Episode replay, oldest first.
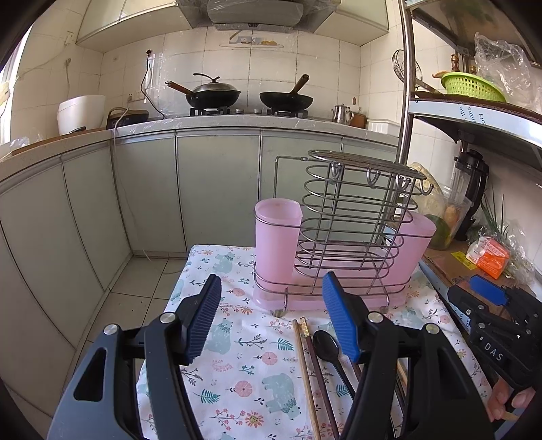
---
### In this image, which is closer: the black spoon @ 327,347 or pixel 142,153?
the black spoon @ 327,347

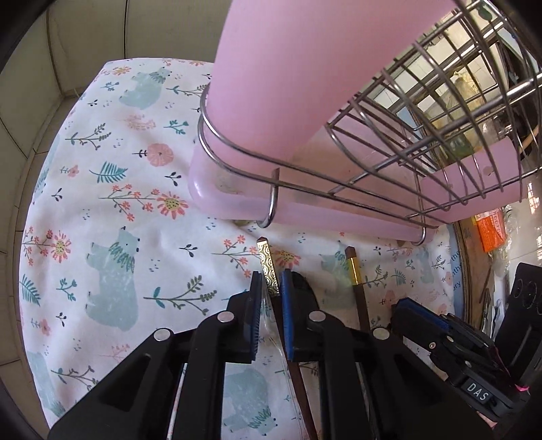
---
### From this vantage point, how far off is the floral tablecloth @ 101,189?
roughly 10.6 cm

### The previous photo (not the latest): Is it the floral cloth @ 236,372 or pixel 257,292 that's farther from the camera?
pixel 257,292

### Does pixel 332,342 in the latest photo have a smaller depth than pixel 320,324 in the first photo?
yes

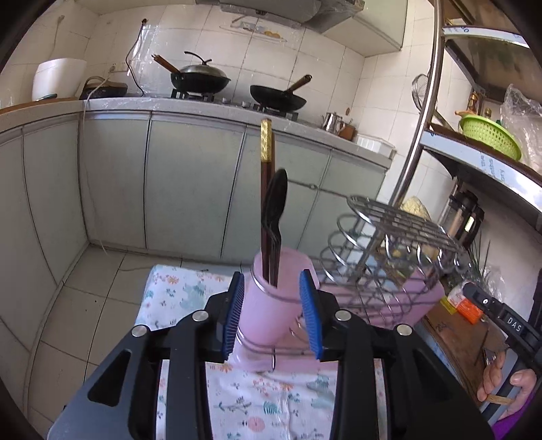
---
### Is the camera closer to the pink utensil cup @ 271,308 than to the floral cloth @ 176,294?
yes

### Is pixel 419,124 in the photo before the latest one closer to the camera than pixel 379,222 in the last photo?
no

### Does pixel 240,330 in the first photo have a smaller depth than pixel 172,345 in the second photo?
no

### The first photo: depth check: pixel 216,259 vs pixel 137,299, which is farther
pixel 137,299

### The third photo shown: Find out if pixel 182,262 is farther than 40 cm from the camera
yes

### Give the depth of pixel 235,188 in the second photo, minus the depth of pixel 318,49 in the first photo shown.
-100.7 cm

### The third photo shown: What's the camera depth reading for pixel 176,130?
roughly 70.1 cm

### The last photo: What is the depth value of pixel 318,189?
roughly 97.2 cm

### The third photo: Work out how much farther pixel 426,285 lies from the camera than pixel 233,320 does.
roughly 12.6 cm

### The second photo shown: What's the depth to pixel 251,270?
roughly 13.4 cm

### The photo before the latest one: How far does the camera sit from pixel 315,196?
roughly 13.2 cm

